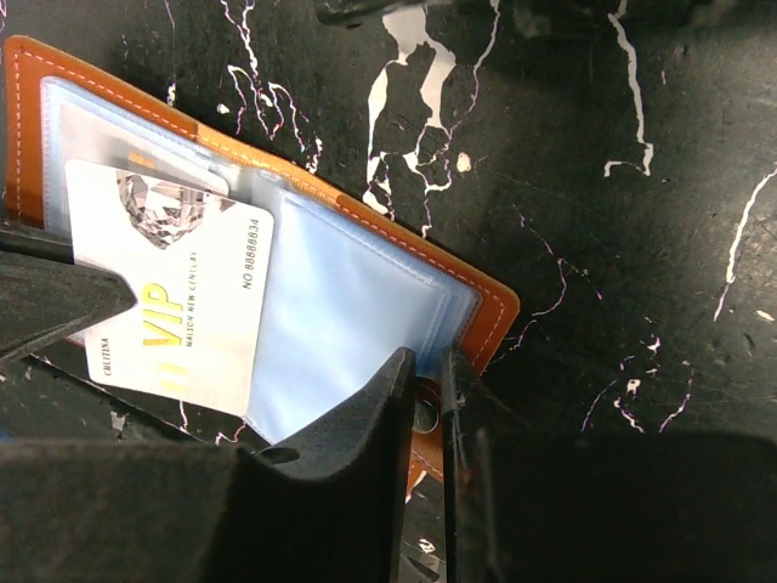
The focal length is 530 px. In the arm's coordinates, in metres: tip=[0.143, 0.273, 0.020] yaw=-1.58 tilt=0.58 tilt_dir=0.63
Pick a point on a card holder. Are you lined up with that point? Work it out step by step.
Card holder: at (372, 292)
Where the gripper would land: (428, 356)
Gap right in the image ≈ -0.017 m
Gap up in the image ≈ 0.018 m
Image right, in the arm's axes = (cos(yaw), sin(yaw)) = (cos(-1.58), sin(-1.58)) = (-0.009, -1.000)
Image up, in the arm's axes = (-sin(yaw), cos(yaw)) = (1.000, -0.009)
Move = gap right * image right + gap up * image up = -0.017 * (-0.009, -1.000) + 0.018 * (1.000, -0.009) = (0.018, 0.017) m
Target = tip + move = (0.143, 0.273) + (0.018, 0.017) = (0.161, 0.290) m
Distance to move = sqrt(0.018^2 + 0.017^2) = 0.025 m
Lined up (within 0.02 m)? 0.025 >= 0.02, so no
